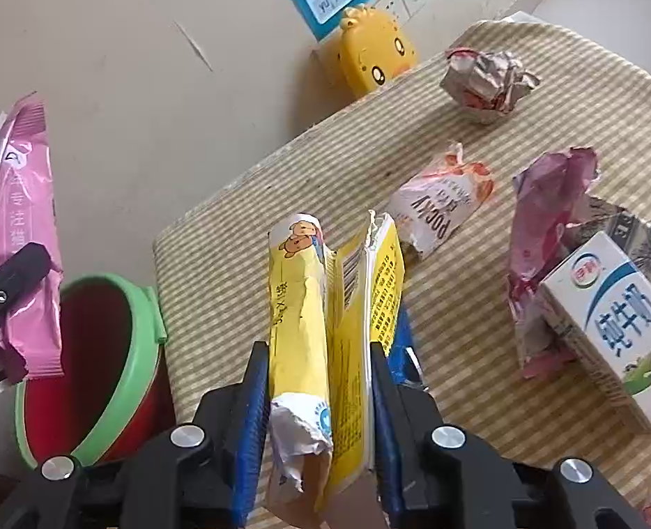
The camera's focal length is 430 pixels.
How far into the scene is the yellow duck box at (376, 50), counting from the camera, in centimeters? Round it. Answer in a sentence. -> In this image, the depth of the yellow duck box at (376, 50) is roughly 69 cm.
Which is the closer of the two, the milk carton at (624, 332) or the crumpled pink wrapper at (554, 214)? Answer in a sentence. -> Between the milk carton at (624, 332) and the crumpled pink wrapper at (554, 214), the one more in the foreground is the milk carton.
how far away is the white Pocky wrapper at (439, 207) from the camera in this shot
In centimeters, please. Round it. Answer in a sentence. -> Seen from the camera, the white Pocky wrapper at (439, 207) lies at a depth of 30 cm.
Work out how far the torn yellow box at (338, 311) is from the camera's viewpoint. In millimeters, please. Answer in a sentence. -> In this image, the depth of the torn yellow box at (338, 311) is roughly 125 mm.
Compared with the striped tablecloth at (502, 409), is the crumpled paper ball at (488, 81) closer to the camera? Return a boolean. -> False
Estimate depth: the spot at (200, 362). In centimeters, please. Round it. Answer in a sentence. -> The spot at (200, 362) sits 35 cm from the camera.
